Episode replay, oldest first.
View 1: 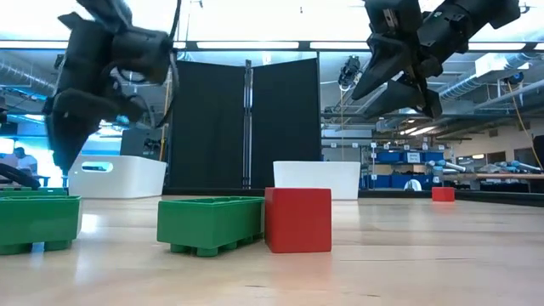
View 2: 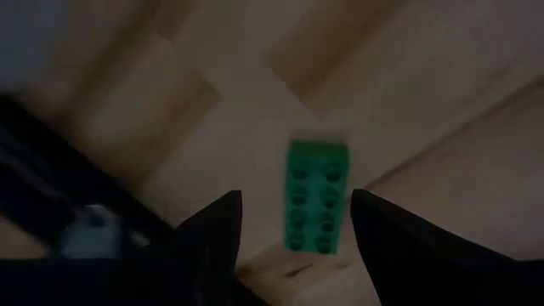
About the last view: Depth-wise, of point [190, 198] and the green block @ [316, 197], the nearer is the green block @ [316, 197].
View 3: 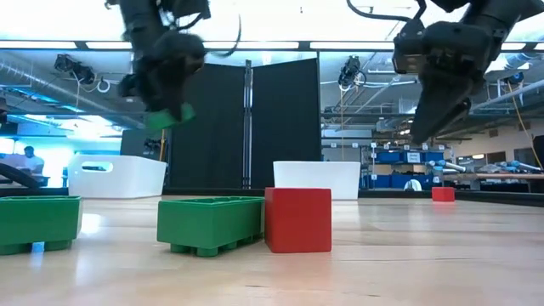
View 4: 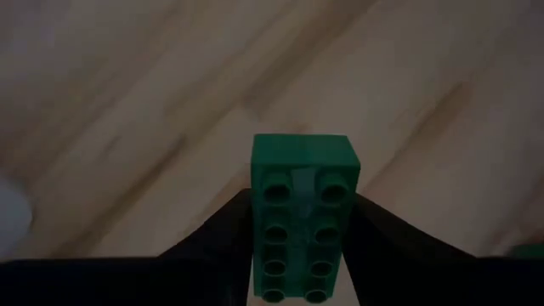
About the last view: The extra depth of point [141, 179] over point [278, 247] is 129 millimeters.
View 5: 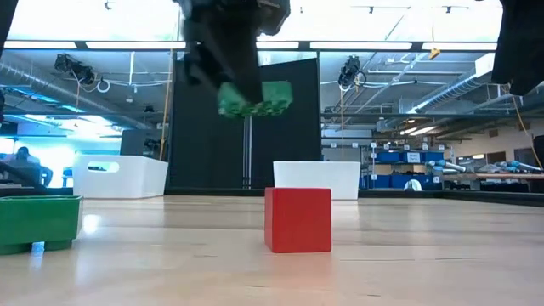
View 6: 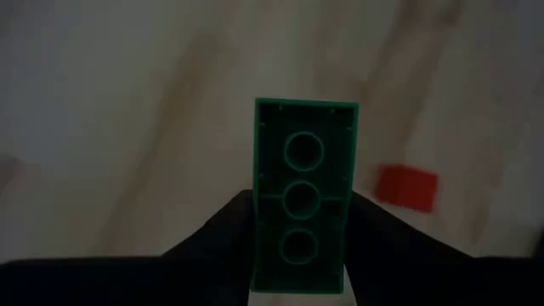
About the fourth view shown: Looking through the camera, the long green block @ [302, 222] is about 93 millimeters away.
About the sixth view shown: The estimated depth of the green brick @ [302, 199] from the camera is 90 millimeters.
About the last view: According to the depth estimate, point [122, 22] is 195 millimeters from the camera.
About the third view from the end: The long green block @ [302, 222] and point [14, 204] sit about 227 millimeters from each other.
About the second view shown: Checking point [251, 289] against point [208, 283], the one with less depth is point [208, 283].
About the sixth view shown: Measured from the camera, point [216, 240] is 65 millimeters away.
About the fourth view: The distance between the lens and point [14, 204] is 199 millimeters.
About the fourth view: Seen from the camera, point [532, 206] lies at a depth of 270 millimeters.
